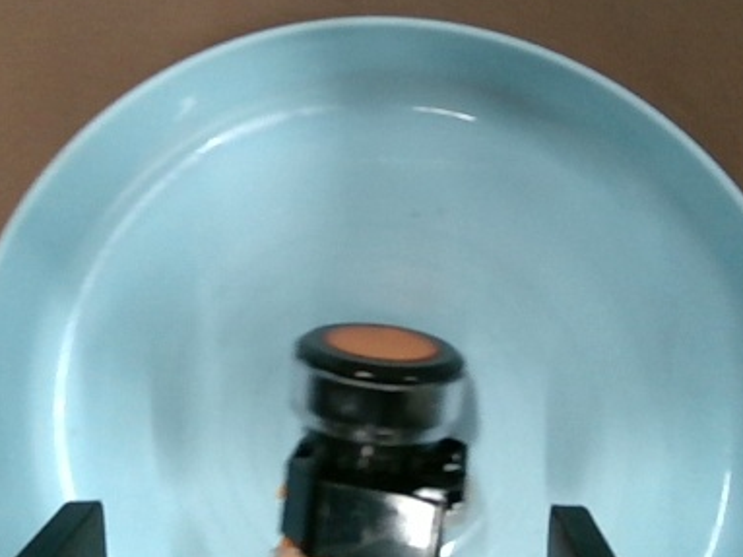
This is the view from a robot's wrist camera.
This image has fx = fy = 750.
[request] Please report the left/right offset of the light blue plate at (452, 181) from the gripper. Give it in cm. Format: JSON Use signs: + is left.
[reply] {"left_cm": -2.7}
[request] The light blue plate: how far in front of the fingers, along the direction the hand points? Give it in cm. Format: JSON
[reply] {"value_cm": 0.6}
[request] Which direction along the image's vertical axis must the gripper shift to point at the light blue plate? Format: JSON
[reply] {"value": "up"}
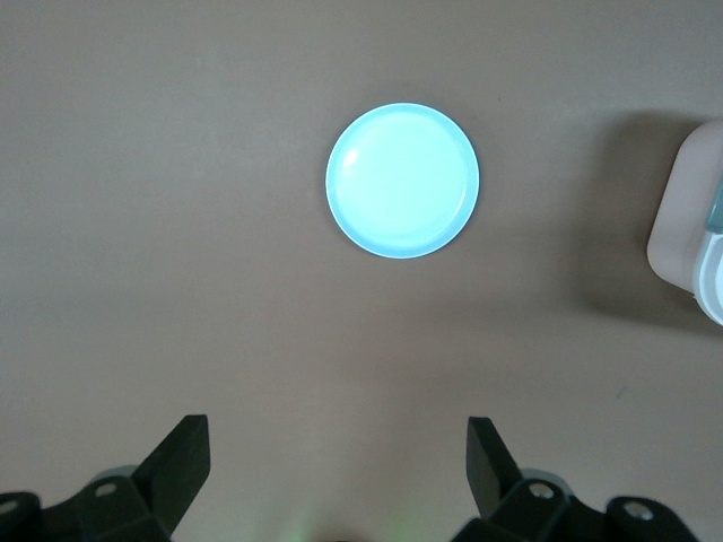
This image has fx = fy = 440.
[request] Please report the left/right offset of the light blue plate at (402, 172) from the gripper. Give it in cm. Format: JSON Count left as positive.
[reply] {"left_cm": -5.6}
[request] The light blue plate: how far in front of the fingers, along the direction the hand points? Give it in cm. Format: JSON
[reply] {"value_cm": 39.1}
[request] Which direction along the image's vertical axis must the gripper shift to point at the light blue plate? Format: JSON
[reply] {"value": "up"}
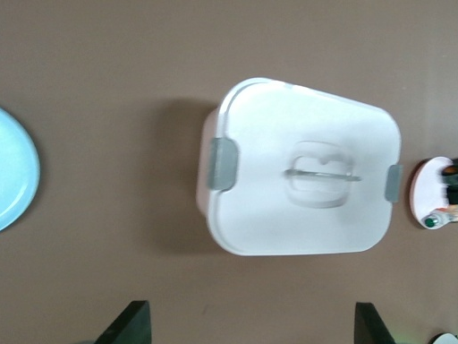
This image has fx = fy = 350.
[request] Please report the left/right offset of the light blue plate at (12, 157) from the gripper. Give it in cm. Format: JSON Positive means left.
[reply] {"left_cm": 32.9}
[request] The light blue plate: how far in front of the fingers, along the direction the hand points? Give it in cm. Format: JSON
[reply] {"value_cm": 28.8}
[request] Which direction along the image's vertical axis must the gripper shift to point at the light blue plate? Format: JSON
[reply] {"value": "up"}
